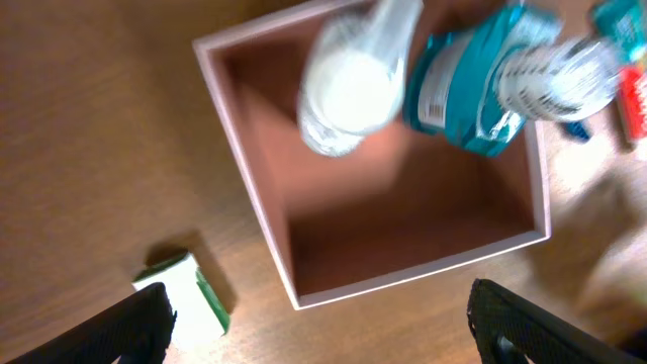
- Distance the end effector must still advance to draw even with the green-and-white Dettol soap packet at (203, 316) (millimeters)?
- Approx. 156 mm.
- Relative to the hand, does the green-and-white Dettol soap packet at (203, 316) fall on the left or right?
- Left.
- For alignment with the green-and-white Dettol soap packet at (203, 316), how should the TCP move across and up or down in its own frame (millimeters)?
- Left: 118 mm, down: 183 mm.
